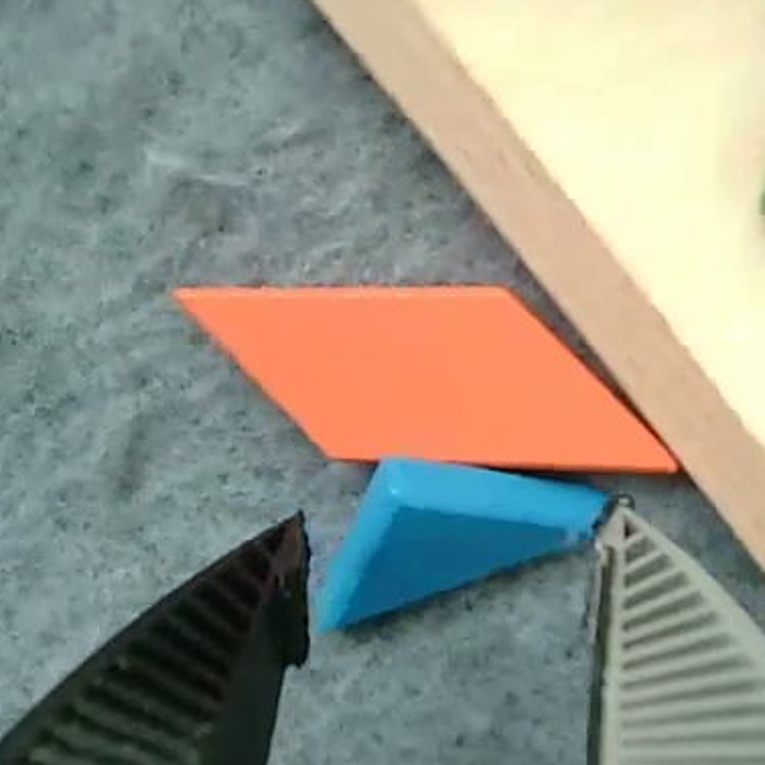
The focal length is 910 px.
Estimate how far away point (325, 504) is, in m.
0.145
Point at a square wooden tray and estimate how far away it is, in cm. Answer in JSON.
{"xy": [591, 70], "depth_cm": 12.7}
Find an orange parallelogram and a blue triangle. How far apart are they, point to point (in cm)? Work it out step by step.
Orange parallelogram: at (433, 374), depth: about 12.9 cm
Blue triangle: at (437, 526), depth: about 12.9 cm
Difference across the image: about 2.1 cm
Depth difference = 12.9 - 12.9 = 0.0 cm
Distance = sqrt(difference across the image^2 + depth difference^2) = sqrt(2.1^2 + 0.0^2) = 2.1 cm
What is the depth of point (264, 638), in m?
0.110
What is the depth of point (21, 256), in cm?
15.0
